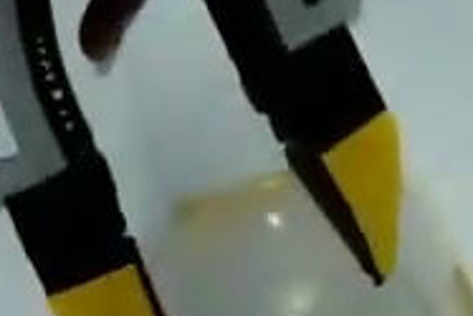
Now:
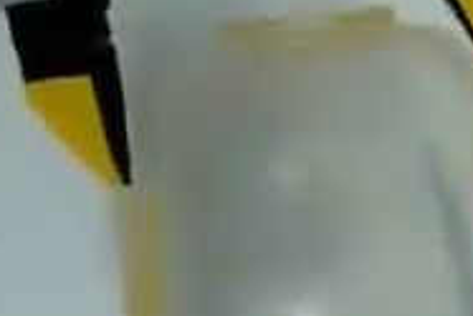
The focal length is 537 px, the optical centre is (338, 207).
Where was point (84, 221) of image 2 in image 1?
out of view
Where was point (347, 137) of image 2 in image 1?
[323, 264]
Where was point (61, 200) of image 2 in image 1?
out of view
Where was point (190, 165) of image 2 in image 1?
[181, 313]
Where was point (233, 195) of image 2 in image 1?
out of view
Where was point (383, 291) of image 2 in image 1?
out of view
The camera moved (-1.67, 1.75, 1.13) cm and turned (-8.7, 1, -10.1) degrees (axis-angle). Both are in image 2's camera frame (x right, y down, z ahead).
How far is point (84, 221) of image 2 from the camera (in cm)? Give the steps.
Match in image 1: out of view, so can't triangulate
Estimated depth ≈ 21.8 cm
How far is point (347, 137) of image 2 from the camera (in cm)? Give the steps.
Match in image 1: (323, 264)
Lens distortion: small
With the camera's turn undone = (323, 264) rotated by (8.7, -1, 10.1) degrees = (311, 178)
Disparity in y = 178 − 137 = 41 px
Pixels from centre = 178 − 207 = -29 px
Depth = (focal length × move down − pixels from centre × move ahead) ÷ disparity = (537 × 1.75 − (-29) × 1.13) ÷ 41 = (939.75 − (-32.77)) ÷ 41 = 972.52 ÷ 41 = 23.7 cm
